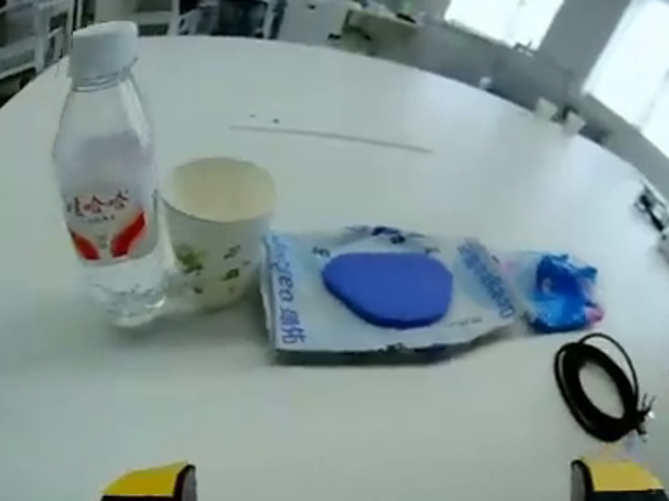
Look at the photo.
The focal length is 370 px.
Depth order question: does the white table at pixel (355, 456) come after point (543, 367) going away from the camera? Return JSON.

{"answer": false}

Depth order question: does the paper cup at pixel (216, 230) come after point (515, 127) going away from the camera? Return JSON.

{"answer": false}

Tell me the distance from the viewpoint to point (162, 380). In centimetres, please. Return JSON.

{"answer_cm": 19.4}

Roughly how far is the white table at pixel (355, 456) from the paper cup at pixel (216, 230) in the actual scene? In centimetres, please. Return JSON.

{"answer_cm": 14.8}

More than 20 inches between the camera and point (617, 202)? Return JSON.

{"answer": true}

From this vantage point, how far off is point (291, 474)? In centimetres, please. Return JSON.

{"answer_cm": 17.2}

